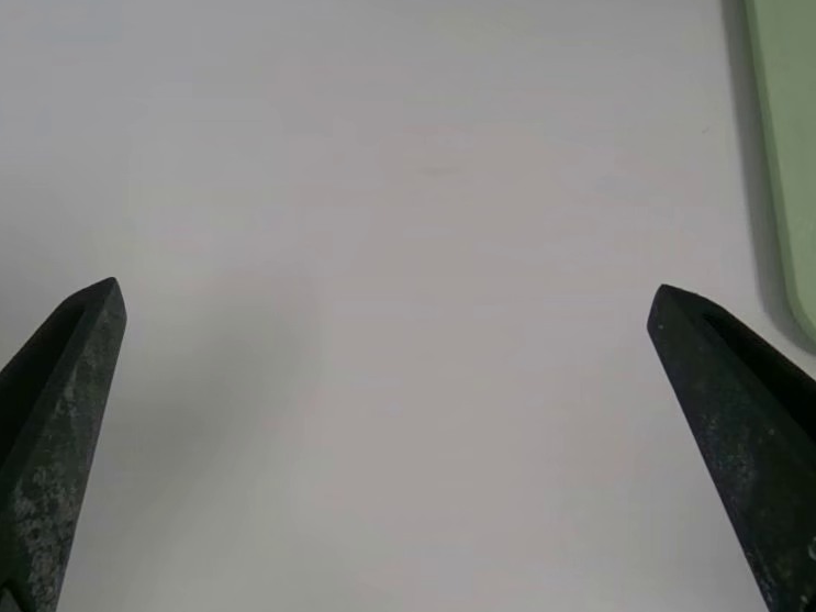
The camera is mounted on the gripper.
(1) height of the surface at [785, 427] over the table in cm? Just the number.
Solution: 21.5
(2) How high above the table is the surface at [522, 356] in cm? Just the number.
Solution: 0.0
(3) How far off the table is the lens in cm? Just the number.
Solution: 30.6
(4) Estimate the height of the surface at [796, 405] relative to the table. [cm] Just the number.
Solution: 21.2
